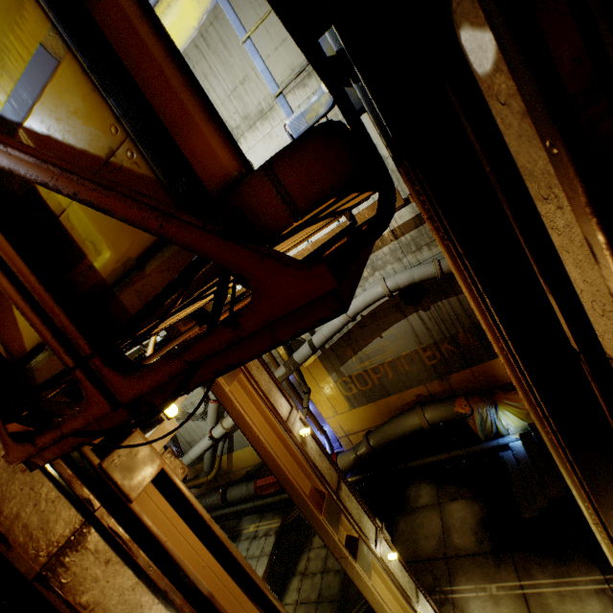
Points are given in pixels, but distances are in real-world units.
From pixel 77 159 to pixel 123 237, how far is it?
0.34 metres

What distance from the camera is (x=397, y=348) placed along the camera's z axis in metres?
10.9

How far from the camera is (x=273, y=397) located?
17.1 feet

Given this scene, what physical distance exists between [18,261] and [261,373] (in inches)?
164

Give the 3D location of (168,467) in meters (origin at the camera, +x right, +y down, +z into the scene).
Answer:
(-1.43, 1.66, 3.16)

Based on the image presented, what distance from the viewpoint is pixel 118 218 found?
1100 mm

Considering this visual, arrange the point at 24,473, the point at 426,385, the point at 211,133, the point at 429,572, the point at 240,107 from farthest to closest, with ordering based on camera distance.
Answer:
the point at 426,385 > the point at 240,107 > the point at 429,572 > the point at 24,473 > the point at 211,133

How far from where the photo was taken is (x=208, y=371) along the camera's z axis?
1312 millimetres

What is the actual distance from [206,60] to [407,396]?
42.7 feet

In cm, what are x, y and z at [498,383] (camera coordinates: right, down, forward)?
(653, 262, 1043)

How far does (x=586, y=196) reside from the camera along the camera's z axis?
0.58 m

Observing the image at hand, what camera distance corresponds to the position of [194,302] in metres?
2.16

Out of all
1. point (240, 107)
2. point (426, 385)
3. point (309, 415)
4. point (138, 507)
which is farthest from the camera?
point (309, 415)

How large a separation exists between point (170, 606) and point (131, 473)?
1.18m

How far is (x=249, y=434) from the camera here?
14.7 feet

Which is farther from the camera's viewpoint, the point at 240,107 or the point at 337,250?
the point at 240,107

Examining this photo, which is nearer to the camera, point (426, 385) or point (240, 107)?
point (240, 107)

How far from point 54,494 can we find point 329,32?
4.39 metres

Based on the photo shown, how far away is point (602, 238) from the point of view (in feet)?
1.98

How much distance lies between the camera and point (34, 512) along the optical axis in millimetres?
2285

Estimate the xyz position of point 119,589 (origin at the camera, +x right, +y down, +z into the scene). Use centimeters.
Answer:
(-152, 229, 248)

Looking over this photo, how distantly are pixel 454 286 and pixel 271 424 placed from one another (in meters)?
7.57
